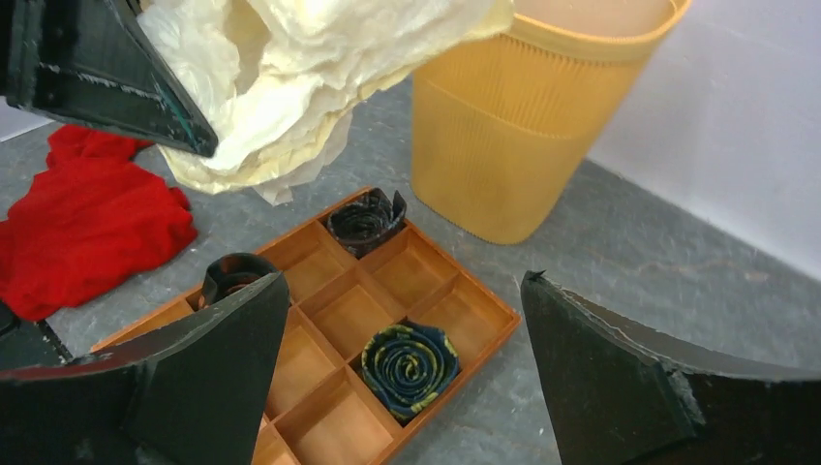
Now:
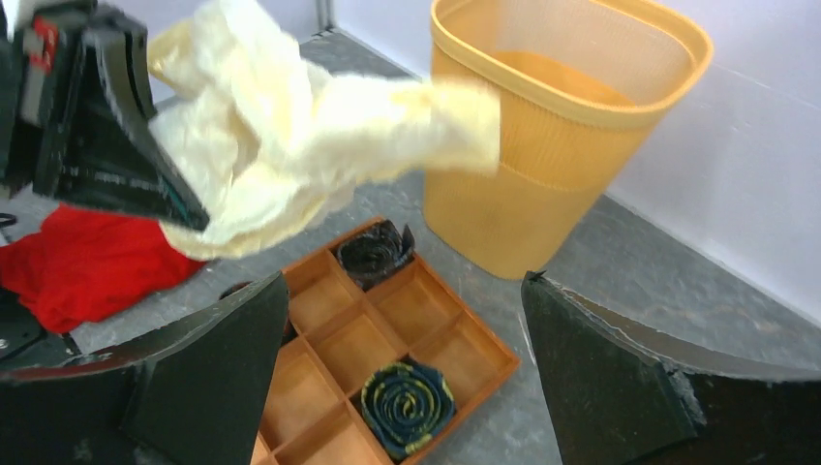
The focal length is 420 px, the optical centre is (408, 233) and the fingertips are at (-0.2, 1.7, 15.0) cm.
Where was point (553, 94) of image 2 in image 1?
[538, 28]
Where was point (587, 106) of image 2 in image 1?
[576, 38]
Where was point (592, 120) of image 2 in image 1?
[583, 54]
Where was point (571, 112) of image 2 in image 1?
[560, 47]
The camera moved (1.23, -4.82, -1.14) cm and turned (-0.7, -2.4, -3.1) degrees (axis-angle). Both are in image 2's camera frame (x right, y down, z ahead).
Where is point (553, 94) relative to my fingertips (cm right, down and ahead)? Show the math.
In image 1: (538, 28)
Lens distortion: small
With the camera's turn undone = (538, 28) rotated by (0.7, 2.4, 3.1) degrees = (570, 27)
Parallax in y = 27 - 94 = -67 px
Pixels from centre = 27 - 233 = -206 px
Depth = (focal length × move down - pixels from centre × move ahead) / parallax = (420 × (-4.82) - (-206) × (-1.14)) / (-67) = (-2024.4 - 234.84) / (-67) = -2259.24 / (-67) = 33.7 cm
Right of the camera ≈ 11.7 cm
Down from the camera ≈ -11.3 cm
From the fingertips = (right, down, depth) - fingertips = (11.7, -11.3, 33.7) - (-0.2, 1.7, 15.0) = (11.9, -13.0, 18.7) cm
If I closed now, would that point be between the fingertips? no
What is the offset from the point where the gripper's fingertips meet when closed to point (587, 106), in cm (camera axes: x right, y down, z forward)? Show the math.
In image 1: (576, 38)
Lens distortion: small
With the camera's turn undone = (576, 38) rotated by (0.7, 2.4, 3.1) degrees = (609, 38)
Parallax in y = 38 - 106 = -68 px
Pixels from centre = 38 - 233 = -195 px
Depth = (focal length × move down - pixels from centre × move ahead) / parallax = (420 × (-4.82) - (-195) × (-1.14)) / (-68) = (-2024.4 - 222.3) / (-68) = -2246.7 / (-68) = 33.0 cm
Right of the camera ≈ 14.1 cm
Down from the camera ≈ -10.1 cm
From the fingertips = (right, down, depth) - fingertips = (14.1, -10.1, 33.0) - (-0.2, 1.7, 15.0) = (14.3, -11.8, 18.0) cm
If I closed now, would that point be between the fingertips? no
